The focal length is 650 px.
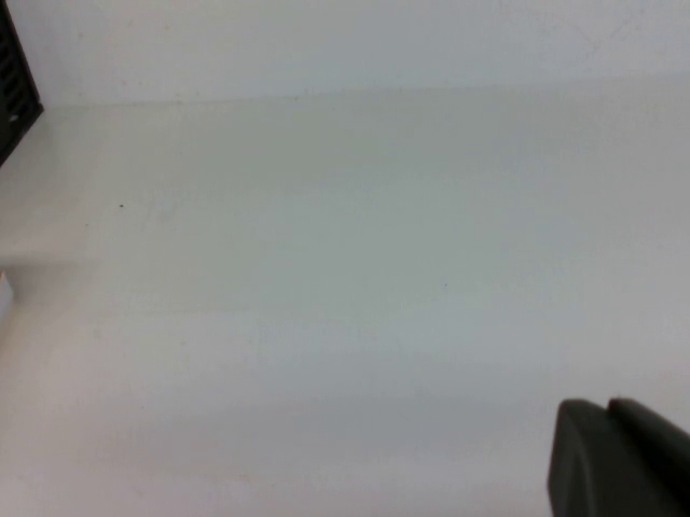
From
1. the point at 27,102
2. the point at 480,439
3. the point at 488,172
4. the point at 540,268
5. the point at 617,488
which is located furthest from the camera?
the point at 27,102

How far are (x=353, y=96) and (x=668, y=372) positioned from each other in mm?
355

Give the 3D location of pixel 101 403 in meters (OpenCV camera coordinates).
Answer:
(-0.118, 0.064, 0.324)

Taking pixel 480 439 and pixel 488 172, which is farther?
pixel 488 172

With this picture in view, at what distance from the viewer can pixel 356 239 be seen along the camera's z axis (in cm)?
41.6

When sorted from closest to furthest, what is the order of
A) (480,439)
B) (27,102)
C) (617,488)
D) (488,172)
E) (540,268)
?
1. (617,488)
2. (480,439)
3. (540,268)
4. (488,172)
5. (27,102)

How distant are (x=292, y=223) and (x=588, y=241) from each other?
0.187 metres

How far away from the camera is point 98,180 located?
0.484 meters

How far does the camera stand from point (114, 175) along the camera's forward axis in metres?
0.488

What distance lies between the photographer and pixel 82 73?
56.4 centimetres

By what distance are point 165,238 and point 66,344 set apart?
0.099 meters

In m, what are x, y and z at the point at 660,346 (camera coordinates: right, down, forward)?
(0.163, 0.038, 0.338)

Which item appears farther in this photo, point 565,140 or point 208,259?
point 565,140

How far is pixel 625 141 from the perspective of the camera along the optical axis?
1.622ft

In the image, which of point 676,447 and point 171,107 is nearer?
point 676,447

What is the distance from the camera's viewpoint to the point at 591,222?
0.421m

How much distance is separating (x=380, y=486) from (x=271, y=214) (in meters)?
0.216

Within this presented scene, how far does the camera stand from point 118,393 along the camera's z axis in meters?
0.327

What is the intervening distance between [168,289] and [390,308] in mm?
132

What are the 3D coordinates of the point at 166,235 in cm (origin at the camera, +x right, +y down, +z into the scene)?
(-11.5, -2.5, 42.8)

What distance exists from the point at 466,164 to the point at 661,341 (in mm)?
196

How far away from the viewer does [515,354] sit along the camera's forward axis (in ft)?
1.105

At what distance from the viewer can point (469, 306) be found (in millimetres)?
365
